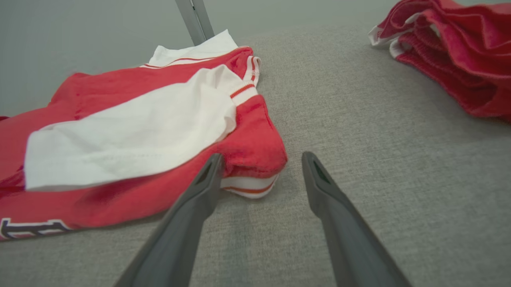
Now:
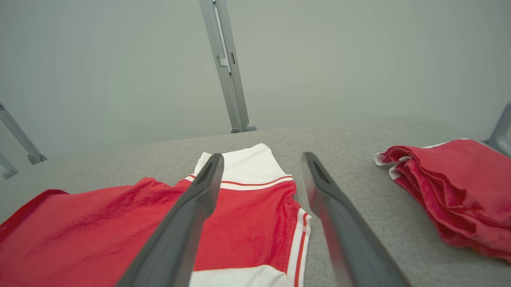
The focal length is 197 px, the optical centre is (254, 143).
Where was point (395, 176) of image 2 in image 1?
[397, 52]
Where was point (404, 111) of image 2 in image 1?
hidden
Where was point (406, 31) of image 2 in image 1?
out of view
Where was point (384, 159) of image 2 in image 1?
[383, 33]
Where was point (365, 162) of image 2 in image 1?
[357, 46]
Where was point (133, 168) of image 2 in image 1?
hidden
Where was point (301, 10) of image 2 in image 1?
out of view
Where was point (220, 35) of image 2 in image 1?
out of view
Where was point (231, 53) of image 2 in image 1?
out of view
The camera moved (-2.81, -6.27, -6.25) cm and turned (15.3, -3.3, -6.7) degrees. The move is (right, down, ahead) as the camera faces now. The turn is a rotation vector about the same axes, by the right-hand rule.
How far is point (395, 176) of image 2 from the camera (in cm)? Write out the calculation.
In image 1: (397, 52)
Lens distortion: small
Without the rotation = (397, 52) rotated by (-15.3, 3.3, 6.7) degrees = (410, 124)
Disparity in y = 124 - 176 = -52 px
Pixels from centre = 124 - 143 = -19 px
Depth = (focal length * move down - pixels from centre * move ahead) / disparity = (197 * (-6.27) - (-19) * (-6.25)) / (-52) = (-1235.19 - 118.75) / (-52) = -1353.94 / (-52) = 26.0 cm
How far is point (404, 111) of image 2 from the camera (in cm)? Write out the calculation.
In image 1: hidden, so can't triangulate
Depth by eye: about 69.2 cm
